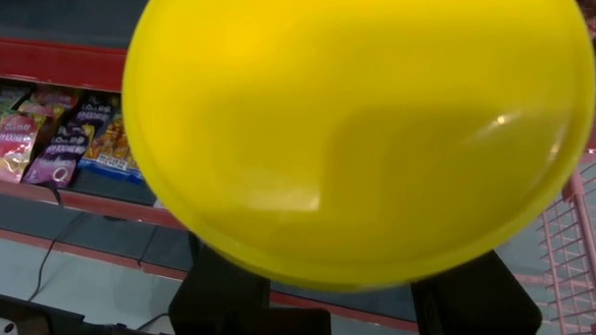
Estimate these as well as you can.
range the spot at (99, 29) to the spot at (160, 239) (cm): 85.5
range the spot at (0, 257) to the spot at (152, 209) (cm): 90.8
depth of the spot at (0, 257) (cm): 118.2
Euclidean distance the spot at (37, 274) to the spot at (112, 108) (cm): 74.4
